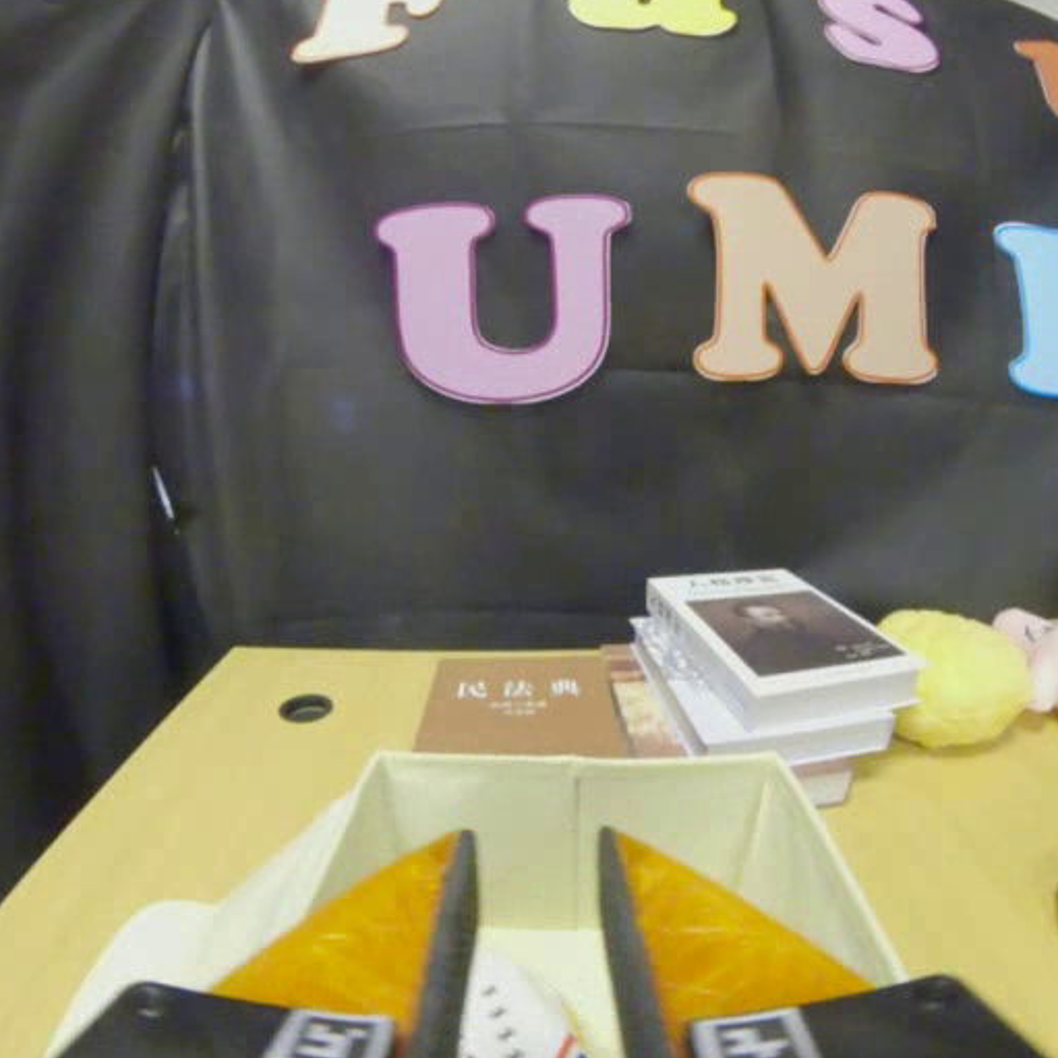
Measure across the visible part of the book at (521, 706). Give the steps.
Physical size ≈ 17.5 cm
Edges: (427, 706), (613, 706)
Apparent size = 613 − 427 = 186 px
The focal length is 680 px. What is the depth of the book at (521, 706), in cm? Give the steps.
Distance from the camera = focal length × physical size / apparent size = 680 × 17.5 / 186 = 64.0 cm
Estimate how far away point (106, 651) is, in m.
0.768
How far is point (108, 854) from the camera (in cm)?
42.9
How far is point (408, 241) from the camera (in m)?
0.704
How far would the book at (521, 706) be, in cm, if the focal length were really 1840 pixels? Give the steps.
Distance from the camera = focal length × physical size / apparent size = 1840 × 17.5 / 186 = 173.1 cm
